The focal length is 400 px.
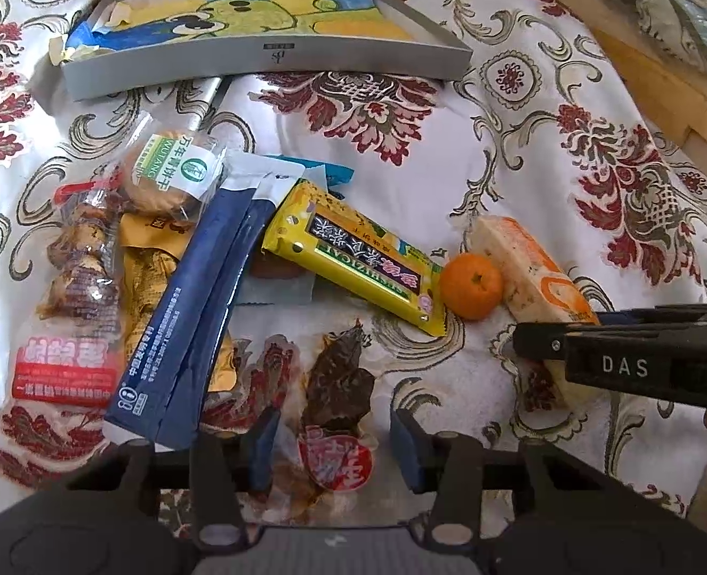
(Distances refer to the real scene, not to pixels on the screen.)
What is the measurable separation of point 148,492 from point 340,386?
0.324 feet

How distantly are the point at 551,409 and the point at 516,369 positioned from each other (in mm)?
35

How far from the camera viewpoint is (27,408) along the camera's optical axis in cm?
13.2

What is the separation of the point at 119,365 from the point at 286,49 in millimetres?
247

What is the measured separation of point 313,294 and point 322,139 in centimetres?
12.1

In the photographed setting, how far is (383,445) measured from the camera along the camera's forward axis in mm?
138

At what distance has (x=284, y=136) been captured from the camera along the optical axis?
25.9cm

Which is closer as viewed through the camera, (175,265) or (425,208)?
(175,265)

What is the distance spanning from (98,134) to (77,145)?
0.019 meters

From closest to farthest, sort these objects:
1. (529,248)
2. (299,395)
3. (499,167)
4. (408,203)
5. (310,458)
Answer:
(310,458) < (299,395) < (529,248) < (408,203) < (499,167)

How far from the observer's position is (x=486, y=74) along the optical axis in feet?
1.170

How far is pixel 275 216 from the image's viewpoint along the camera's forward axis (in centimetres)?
19.6

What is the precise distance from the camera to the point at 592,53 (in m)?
0.293

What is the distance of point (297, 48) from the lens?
26.2 centimetres

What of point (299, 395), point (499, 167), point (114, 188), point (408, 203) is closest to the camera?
point (299, 395)

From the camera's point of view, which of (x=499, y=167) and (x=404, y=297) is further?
(x=499, y=167)

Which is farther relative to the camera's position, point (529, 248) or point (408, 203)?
point (408, 203)

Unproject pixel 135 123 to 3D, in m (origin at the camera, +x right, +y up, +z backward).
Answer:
(-0.164, 0.130, -0.250)

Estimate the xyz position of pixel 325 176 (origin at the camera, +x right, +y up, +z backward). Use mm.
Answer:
(-17, 69, -237)

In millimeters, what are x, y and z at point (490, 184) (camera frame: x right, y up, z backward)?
(113, 86, -305)

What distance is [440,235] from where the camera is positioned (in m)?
0.268

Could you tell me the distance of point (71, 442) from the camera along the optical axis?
0.426 feet

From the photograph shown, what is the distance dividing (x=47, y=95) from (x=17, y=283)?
174 mm
